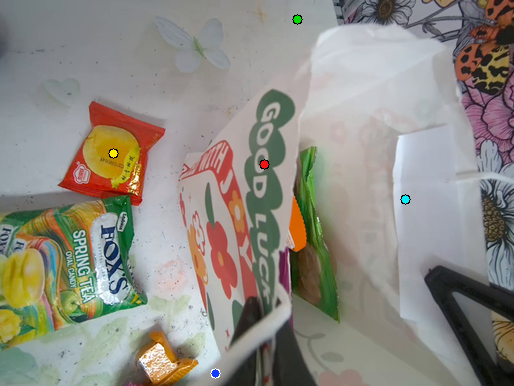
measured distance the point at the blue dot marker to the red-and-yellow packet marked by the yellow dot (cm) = 27.8
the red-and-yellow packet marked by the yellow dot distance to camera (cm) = 26.8
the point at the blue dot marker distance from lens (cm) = 6.1
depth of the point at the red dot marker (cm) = 8.2
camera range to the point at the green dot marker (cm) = 42.9
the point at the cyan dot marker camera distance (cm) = 16.1
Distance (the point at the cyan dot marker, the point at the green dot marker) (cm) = 43.1
